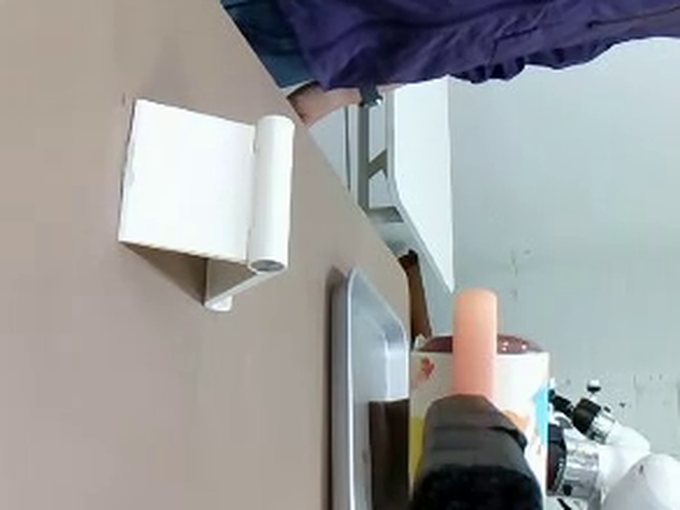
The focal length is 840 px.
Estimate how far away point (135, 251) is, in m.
0.511
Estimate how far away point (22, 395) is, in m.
0.396
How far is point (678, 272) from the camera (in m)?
3.890
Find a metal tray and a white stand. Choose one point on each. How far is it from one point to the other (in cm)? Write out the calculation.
Metal tray: pixel (356, 334), depth ≈ 92.7 cm
White stand: pixel (207, 179), depth ≈ 52.6 cm
Gap in the image plane ≈ 10.8 cm
Depth gap = 92.7 − 52.6 = 40.1 cm
Total distance = √(gap in the image plane² + depth gap²) = √(10.8² + 40.1²) = 41.5 cm
